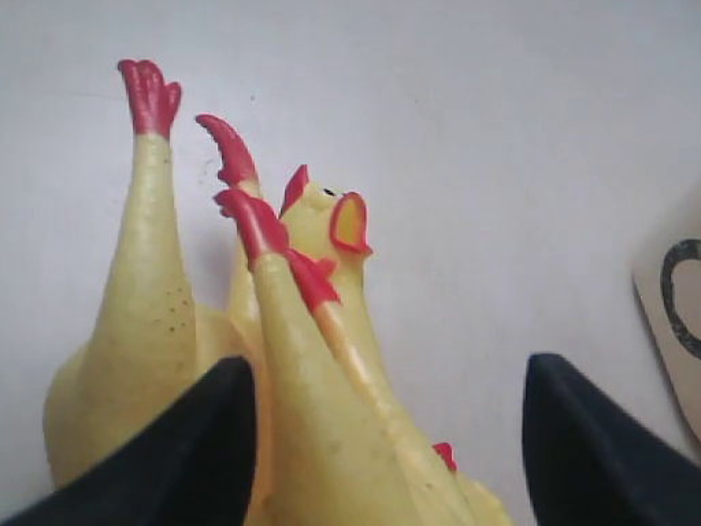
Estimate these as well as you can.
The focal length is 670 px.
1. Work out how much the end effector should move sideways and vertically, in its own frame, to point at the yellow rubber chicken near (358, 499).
The gripper should go 0.7 cm left and 4.4 cm down.
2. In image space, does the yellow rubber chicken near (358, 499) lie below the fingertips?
Yes.
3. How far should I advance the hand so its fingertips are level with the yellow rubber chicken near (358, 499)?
About 2.5 cm, forward only.
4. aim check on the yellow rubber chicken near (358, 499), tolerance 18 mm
No
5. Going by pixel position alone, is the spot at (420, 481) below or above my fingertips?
In the frame, the spot at (420, 481) is below the fingertips.
